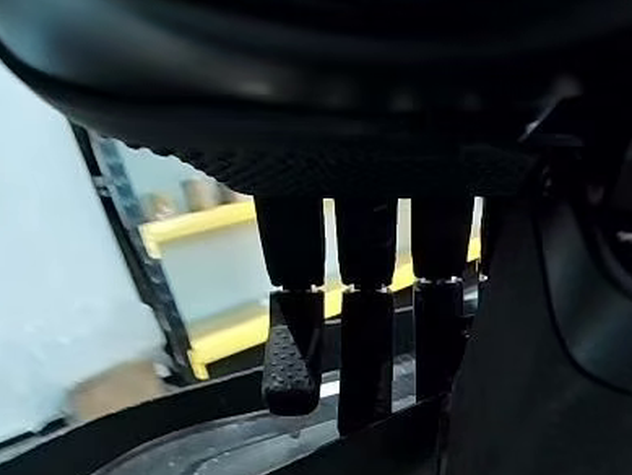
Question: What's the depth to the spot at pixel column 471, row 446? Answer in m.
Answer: 0.074 m

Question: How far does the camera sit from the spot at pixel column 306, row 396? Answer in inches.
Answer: 4.8 in

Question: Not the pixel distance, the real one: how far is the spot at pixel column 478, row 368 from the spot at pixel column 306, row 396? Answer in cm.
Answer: 6.1 cm

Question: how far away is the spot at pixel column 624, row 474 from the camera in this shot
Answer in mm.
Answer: 57 mm

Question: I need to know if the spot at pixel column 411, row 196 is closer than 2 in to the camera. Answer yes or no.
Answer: no

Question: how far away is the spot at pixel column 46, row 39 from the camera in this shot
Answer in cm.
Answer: 6.2 cm

